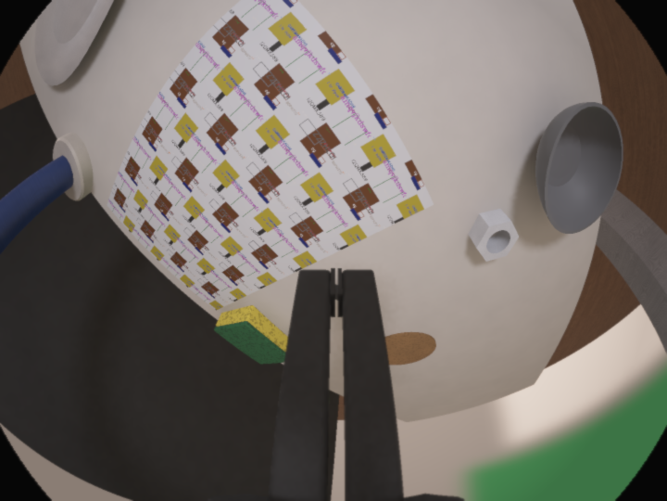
1. Estimate depth: the sponge at [253, 334]. Measure in cm.
26.1
2. Estimate depth: the bowl at [572, 168]. Measure in cm.
12.3
3. Estimate depth: the nut at [497, 241]. Measure in cm.
17.8
4. Estimate depth: the coaster at [409, 347]. Measure in cm.
30.6
5. Estimate depth: point [81, 217]. Measure in cm.
34.5
6. Estimate depth: point [78, 204]. Measure in cm.
34.0
